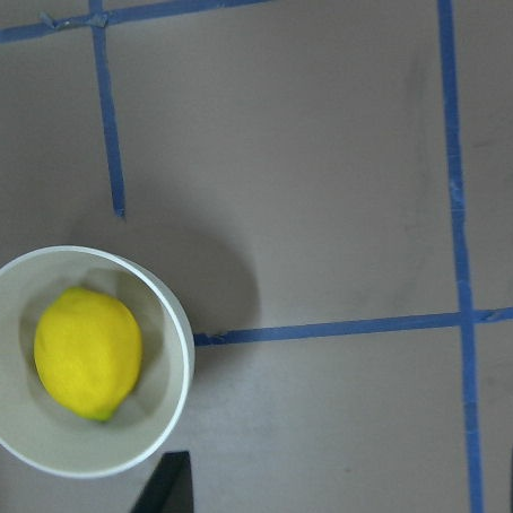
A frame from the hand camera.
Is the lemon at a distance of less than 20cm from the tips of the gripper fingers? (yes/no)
No.

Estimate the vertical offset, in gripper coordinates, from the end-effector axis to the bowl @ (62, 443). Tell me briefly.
Move the gripper 8.2cm down.

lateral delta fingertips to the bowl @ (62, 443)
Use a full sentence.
Centering the tool tip on the bowl calls for a sideways translation of 18.2cm left.

